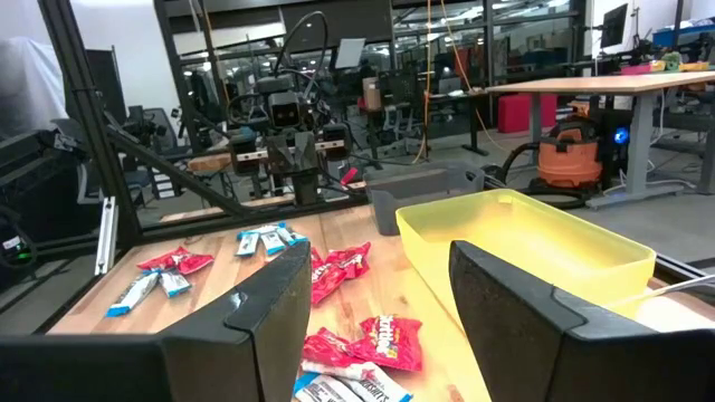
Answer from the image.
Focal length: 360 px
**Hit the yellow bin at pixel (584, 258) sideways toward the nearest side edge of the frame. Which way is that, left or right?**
Right

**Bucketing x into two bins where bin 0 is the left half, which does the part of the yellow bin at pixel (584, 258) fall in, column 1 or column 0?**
Column 1

